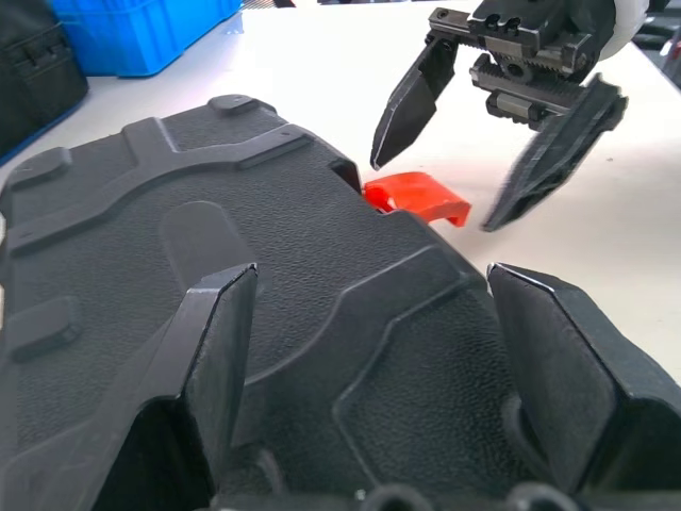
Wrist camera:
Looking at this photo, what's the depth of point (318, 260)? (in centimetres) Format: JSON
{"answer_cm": 14.4}
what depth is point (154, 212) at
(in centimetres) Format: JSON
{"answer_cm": 17.4}
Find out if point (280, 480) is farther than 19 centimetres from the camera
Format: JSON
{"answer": false}
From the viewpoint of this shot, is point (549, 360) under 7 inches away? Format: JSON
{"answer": true}
